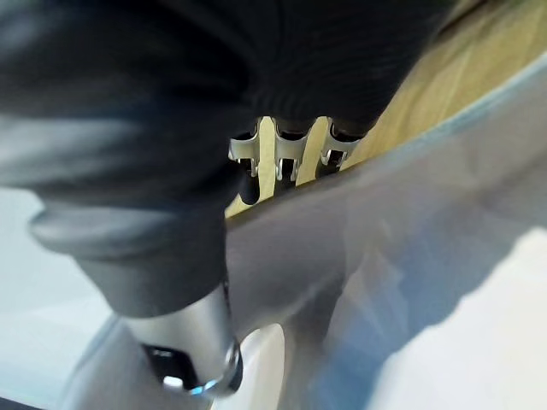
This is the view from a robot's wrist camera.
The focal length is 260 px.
Q: depth from camera for the point at (185, 361)
I need it in millimeters. Answer in a sentence.
A: From the viewpoint of this photo, the point at (185, 361) is 67 millimetres away.
Q: Give the 3D distance separating the point at (120, 325) and the point at (520, 145). I need it in millimeters. Answer in a sentence.
A: The distance separating the point at (120, 325) and the point at (520, 145) is roughly 197 millimetres.
Q: Work out how far the point at (520, 145) is from the camera's viewpoint. I need it in millimeters. Answer in a sentence.
A: The z-distance from the camera to the point at (520, 145) is 130 millimetres.
Q: Depth to the point at (514, 123), please. I need it in millimeters. Answer in a sentence.
A: The estimated depth of the point at (514, 123) from the camera is 130 millimetres.
Q: Find the depth of the point at (120, 325). I need it in millimeters. Answer in a sentence.
A: The depth of the point at (120, 325) is 80 millimetres.
